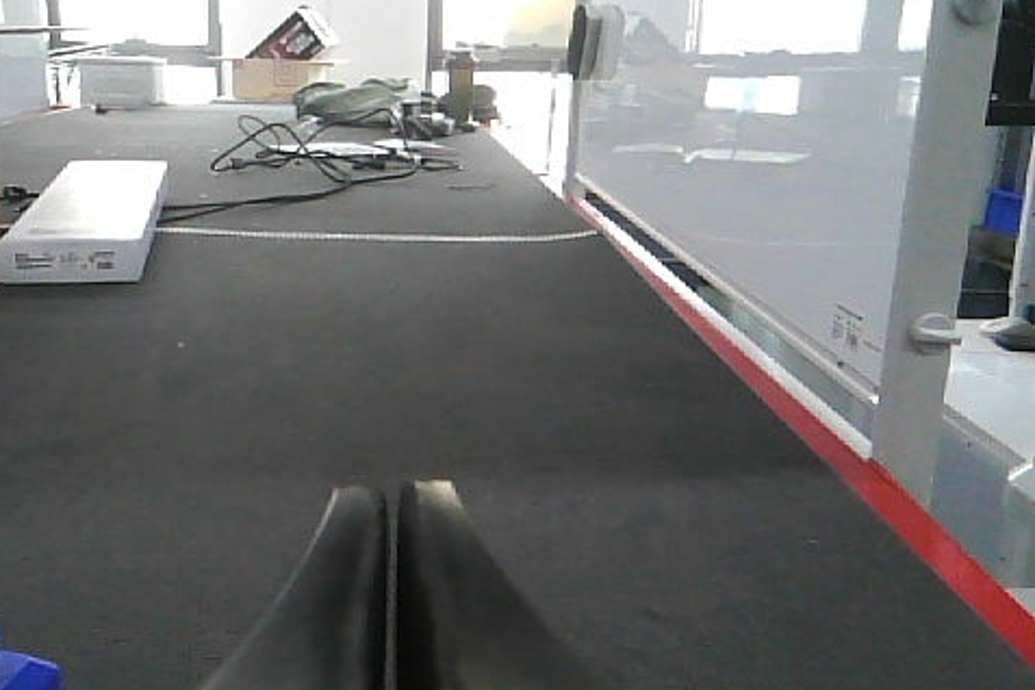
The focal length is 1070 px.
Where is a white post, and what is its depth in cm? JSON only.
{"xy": [934, 202], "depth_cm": 63.4}
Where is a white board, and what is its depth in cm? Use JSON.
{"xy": [734, 181], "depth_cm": 101.2}
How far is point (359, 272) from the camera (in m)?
1.162
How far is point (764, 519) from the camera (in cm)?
60.0
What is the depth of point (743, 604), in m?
0.510
